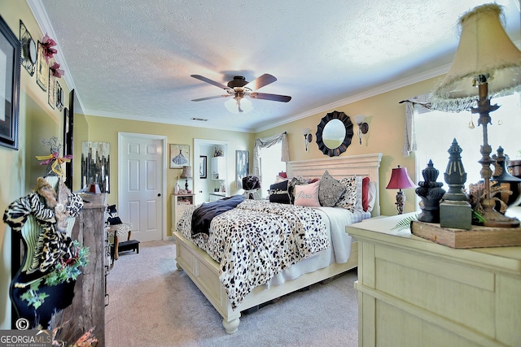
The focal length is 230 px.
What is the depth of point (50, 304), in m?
1.131
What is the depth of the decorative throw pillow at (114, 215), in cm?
366.6
